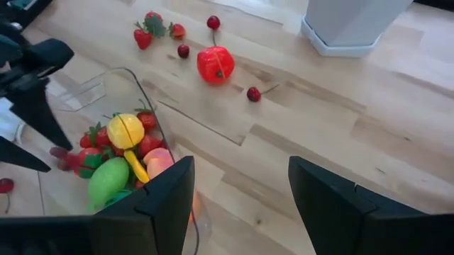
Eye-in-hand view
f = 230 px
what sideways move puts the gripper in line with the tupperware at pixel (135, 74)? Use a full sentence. The horizontal offset in the image from the tool tip to the tupperware at pixel (135, 74) is 7.1 inches left.
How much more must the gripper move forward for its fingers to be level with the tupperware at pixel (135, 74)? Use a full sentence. The forward offset of the tupperware at pixel (135, 74) from the gripper's fingertips along the tool axis is 13.2 inches.
